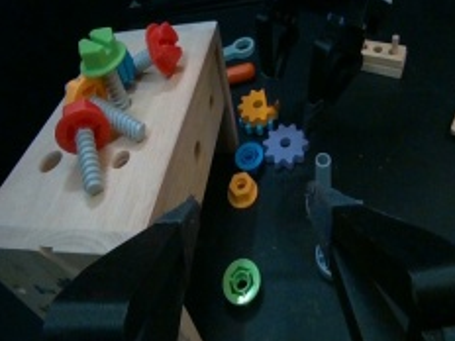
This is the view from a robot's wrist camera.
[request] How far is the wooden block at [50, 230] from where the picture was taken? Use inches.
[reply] ~7.2in.
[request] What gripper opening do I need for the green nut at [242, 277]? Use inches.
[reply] ~1.3in.
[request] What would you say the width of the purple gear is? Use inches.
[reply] ~1.9in.
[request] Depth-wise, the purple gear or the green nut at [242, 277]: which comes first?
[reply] The green nut.
